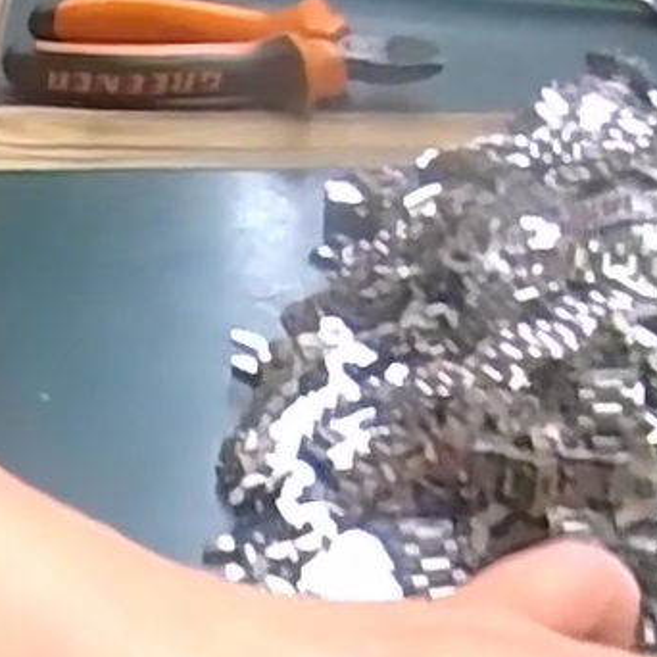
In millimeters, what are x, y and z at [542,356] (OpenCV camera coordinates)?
(52, 7, 330)

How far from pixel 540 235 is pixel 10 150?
18.6 centimetres

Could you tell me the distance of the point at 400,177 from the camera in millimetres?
431

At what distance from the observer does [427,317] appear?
0.368 meters

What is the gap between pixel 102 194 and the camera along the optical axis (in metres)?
0.445

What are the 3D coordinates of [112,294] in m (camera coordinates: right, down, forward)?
(-0.064, -0.010, 0.400)

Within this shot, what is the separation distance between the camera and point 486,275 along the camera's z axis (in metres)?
0.363

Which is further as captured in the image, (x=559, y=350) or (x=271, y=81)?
(x=271, y=81)

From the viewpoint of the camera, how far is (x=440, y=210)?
0.413 m

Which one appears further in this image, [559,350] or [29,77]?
[29,77]

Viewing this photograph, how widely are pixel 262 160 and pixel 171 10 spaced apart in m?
0.079

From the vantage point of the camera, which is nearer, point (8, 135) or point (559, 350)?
point (559, 350)

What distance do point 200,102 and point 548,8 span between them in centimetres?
17.8

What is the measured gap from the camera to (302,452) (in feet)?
1.099

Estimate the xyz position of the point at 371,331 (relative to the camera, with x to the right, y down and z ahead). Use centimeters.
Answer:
(1.2, 0.1, 37.3)

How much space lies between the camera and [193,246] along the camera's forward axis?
16.60 inches

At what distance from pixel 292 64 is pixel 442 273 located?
13.5 centimetres

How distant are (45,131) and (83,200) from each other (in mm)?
40

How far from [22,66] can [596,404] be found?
0.867 feet

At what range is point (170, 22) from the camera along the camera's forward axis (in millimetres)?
493

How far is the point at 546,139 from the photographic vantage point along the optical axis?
17.38 inches
